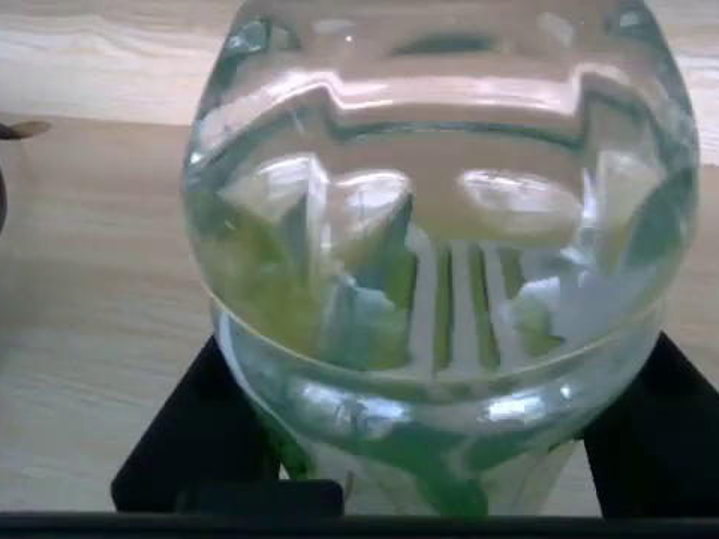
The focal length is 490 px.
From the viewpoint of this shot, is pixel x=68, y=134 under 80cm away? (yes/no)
yes
